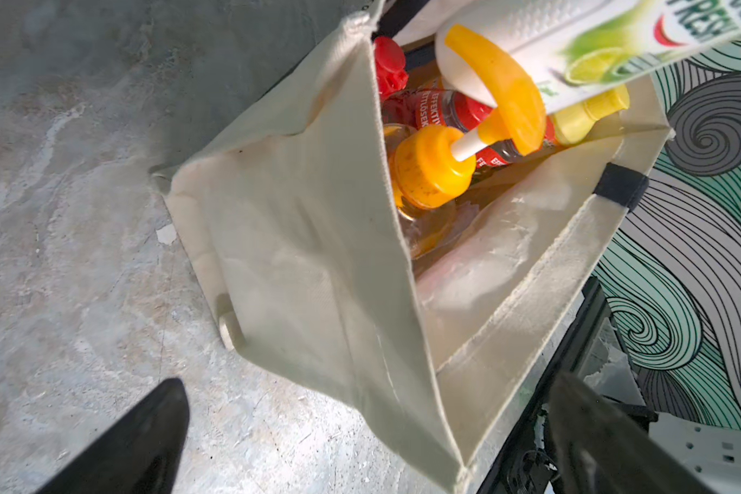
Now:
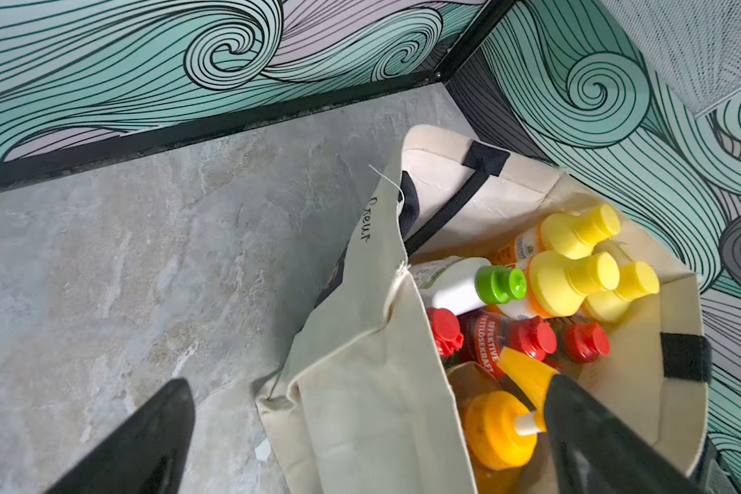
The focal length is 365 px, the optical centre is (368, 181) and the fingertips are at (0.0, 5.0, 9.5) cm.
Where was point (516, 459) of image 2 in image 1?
[451, 188]
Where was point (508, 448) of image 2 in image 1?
[442, 175]
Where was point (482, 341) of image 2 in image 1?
[424, 108]
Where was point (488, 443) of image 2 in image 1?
[418, 169]
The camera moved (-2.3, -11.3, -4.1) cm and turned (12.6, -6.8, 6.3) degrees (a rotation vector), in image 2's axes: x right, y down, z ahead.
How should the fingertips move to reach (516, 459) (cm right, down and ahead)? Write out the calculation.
Match in image 1: (451, 188)
Lens distortion: small, but non-square pixels can throw off triangulation
Estimated depth ≈ 20.3 cm
Right of the camera ≈ 8.3 cm
Down from the camera ≈ 14.5 cm
Offset = (right, down, depth) − fingertips = (8.3, 14.5, 20.3) − (0.0, 5.0, 9.5) = (8.3, 9.5, 10.8) cm
Is that point where the fingertips would close? no
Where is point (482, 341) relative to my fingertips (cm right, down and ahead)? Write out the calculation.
Match in image 1: (424, 108)
Lens distortion: small, but non-square pixels can throw off triangulation
Estimated depth ≈ 29.3 cm
Right of the camera ≈ 9.2 cm
Down from the camera ≈ 12.0 cm
Offset = (right, down, depth) − fingertips = (9.2, 12.0, 29.3) − (0.0, 5.0, 9.5) = (9.2, 7.0, 19.8) cm
Is that point where the fingertips would close? no
